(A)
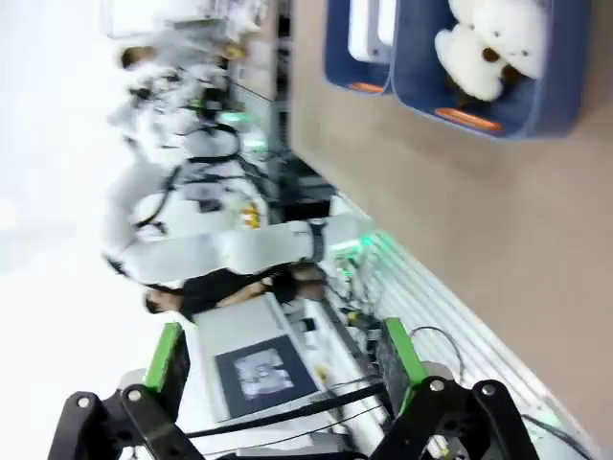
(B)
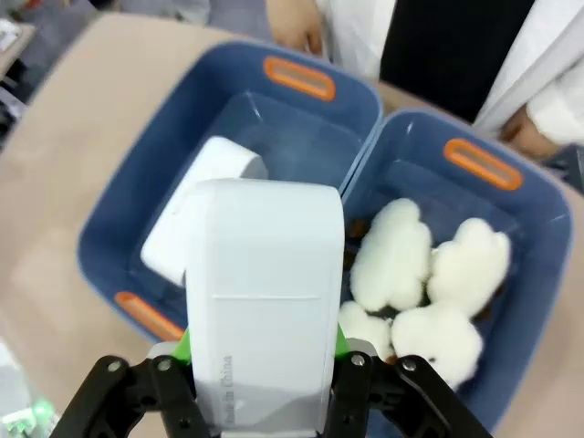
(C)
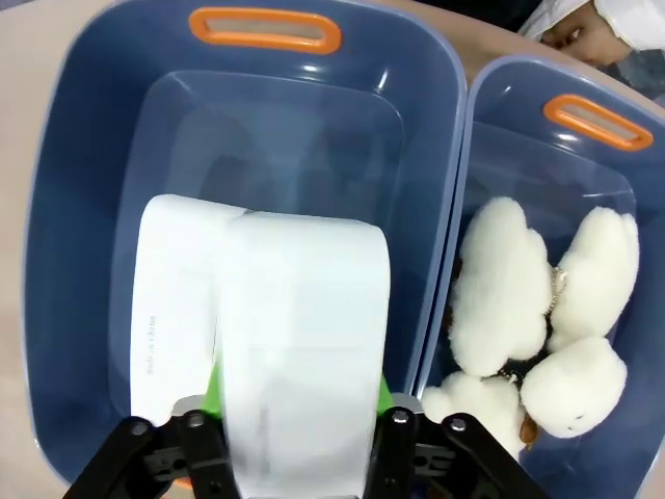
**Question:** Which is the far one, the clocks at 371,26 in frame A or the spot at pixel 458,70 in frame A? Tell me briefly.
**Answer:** The clocks at 371,26 in frame A, I'd say.

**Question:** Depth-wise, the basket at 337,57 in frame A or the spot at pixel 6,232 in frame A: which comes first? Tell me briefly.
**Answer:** Closer: the basket at 337,57 in frame A

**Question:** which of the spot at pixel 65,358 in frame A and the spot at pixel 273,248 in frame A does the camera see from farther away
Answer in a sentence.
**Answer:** The spot at pixel 65,358 in frame A is deeper.

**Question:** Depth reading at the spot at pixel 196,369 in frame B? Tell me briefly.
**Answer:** Maybe 0.095 m.

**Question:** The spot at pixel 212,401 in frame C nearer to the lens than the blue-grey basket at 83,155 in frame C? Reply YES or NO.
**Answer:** YES.

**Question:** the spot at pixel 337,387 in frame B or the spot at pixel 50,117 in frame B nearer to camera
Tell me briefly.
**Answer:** Should be the spot at pixel 337,387 in frame B.

